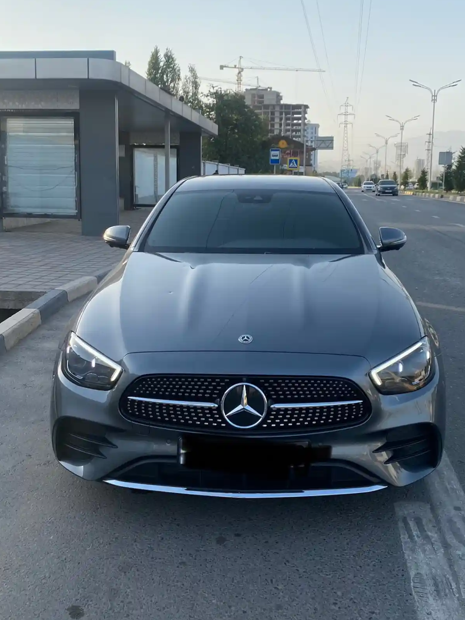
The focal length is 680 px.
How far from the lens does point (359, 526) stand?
2.93m

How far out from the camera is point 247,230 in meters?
4.28

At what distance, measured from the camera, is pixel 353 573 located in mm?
2602

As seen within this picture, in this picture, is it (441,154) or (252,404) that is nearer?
(252,404)

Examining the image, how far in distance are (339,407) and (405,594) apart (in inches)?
27.4

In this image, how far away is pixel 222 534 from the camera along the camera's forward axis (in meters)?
2.88

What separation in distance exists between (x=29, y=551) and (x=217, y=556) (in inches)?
29.5

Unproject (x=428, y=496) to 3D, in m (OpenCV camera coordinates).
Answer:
(0.91, 0.86, 3.18)

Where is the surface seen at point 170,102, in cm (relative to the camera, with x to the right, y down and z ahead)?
(-166, -558, 1817)

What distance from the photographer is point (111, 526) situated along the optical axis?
294 cm

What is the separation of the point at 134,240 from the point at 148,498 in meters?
1.78

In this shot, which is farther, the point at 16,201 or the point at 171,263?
the point at 16,201

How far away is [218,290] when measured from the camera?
3239 millimetres

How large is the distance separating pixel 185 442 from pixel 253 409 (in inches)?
11.5

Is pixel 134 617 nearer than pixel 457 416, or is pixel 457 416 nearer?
pixel 134 617

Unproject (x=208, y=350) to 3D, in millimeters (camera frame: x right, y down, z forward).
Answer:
(-94, 161, 2724)

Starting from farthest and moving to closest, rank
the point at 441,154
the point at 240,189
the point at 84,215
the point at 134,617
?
the point at 441,154 → the point at 84,215 → the point at 240,189 → the point at 134,617

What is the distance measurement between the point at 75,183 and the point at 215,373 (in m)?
13.7

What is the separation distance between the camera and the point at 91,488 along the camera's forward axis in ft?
10.8

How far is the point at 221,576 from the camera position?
8.51ft

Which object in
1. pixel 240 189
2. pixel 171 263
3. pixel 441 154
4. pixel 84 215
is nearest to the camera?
pixel 171 263

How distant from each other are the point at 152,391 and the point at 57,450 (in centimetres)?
56

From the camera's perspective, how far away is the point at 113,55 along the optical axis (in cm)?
1669
